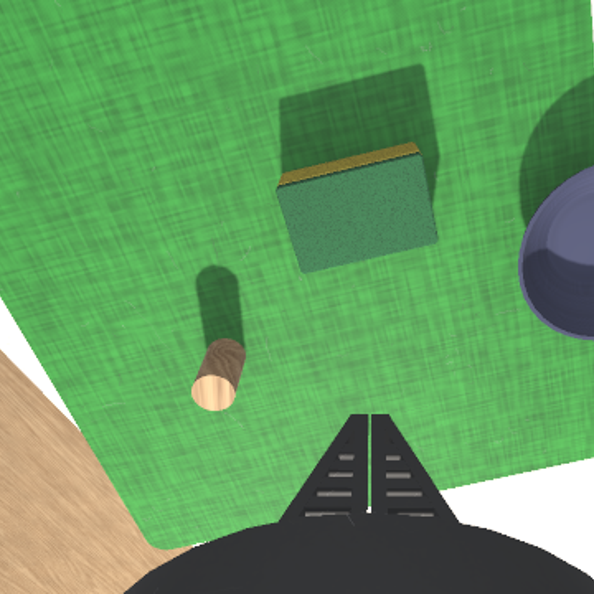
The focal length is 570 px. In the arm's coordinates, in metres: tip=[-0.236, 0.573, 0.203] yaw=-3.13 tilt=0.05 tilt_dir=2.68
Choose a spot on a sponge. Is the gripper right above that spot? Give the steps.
Sponge: pixel (358, 208)
Where the gripper would land: (354, 185)
Error right in the image ≈ 0.003 m
Error up in the image ≈ -0.015 m
Image right, in the arm's axes = (cos(yaw), sin(yaw)) = (cos(-3.13), sin(-3.13)) = (-1.000, -0.012)
Image up, in the arm's axes = (-sin(yaw), cos(yaw)) = (0.012, -1.000)
Move = error right × image right + error up × image up = 0.003 × (-1.000, -0.012) + (-0.015) × (0.012, -1.000) = (-0.003, 0.015) m
Goal = tip + move = (-0.236, 0.573) + (-0.003, 0.015) = (-0.239, 0.588) m
Distance to move = √((-0.003)² + 0.015²) = 0.015 m
Lined up (within 0.02 m)? 0.015 < 0.02, so yes
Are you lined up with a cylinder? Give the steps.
Cylinder: pixel (218, 375)
Where the gripper would land: (354, 185)
Error right in the image ≈ -0.096 m
Error up in the image ≈ -0.131 m
Image right, in the arm's axes = (cos(yaw), sin(yaw)) = (cos(-3.13), sin(-3.13)) = (-1.000, -0.012)
Image up, in the arm's axes = (-sin(yaw), cos(yaw)) = (0.012, -1.000)
Move = error right × image right + error up × image up = -0.096 × (-1.000, -0.012) + (-0.131) × (0.012, -1.000) = (0.094, 0.132) m
Goal = tip + move = (-0.236, 0.573) + (0.094, 0.132) = (-0.142, 0.705) m
Distance to move = √(0.094² + 0.132²) = 0.162 m
Lined up (within 0.02 m)? 0.162 ≥ 0.02, so no
